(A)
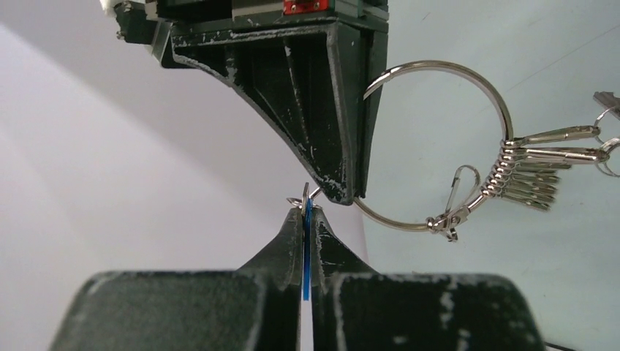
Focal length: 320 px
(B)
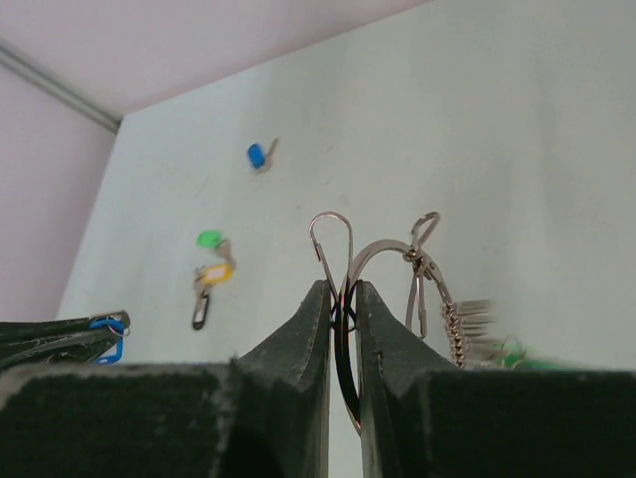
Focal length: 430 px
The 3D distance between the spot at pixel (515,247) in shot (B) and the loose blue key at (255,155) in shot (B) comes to 38cm.
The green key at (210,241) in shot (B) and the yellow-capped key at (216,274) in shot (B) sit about 6cm from each other.
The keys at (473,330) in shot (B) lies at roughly 37cm from the camera.
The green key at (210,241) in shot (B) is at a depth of 60cm.
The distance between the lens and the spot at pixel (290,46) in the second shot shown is 67cm.
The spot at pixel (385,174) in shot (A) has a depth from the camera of 66cm.
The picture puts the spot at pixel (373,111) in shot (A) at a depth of 15cm.
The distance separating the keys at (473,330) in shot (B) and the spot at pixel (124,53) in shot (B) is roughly 71cm.
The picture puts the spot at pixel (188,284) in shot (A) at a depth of 3cm.
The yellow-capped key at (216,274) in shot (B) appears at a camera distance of 57cm.
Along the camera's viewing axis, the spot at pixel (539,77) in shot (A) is 36cm out.
